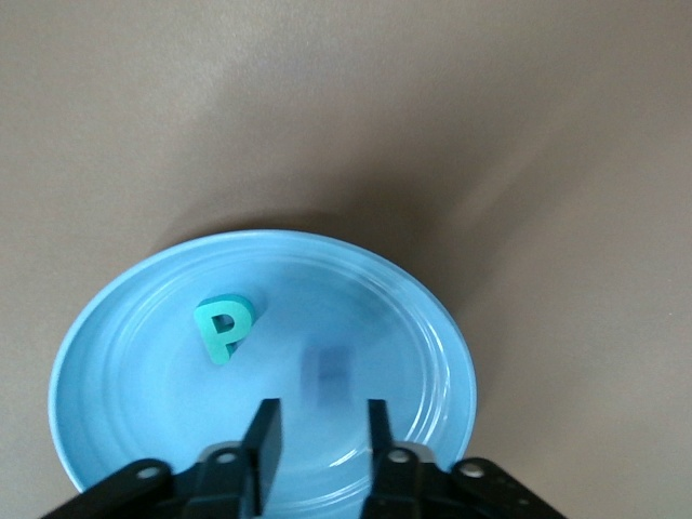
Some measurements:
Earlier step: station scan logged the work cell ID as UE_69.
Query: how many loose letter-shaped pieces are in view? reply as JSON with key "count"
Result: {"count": 1}
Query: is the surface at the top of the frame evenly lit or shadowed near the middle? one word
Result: Shadowed
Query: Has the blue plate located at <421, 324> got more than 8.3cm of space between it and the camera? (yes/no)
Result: yes
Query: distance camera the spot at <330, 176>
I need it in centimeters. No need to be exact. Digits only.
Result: 18
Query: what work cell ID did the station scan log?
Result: The station scan logged the work cell ID as UE_69.
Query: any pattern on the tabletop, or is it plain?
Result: It's a plain beige-brown surface with no printed pattern.
